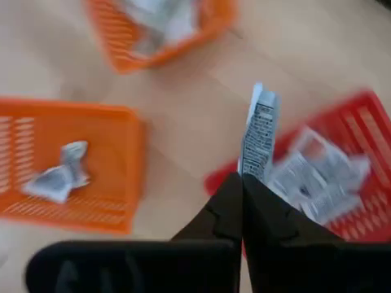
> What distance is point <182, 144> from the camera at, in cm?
Approx. 28.2 centimeters.
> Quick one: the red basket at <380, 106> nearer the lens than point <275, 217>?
No.
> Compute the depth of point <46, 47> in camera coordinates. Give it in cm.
Approx. 29.5 centimeters.
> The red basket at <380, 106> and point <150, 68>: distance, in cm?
Approx. 21.5 centimeters.
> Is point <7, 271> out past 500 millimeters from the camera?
No.
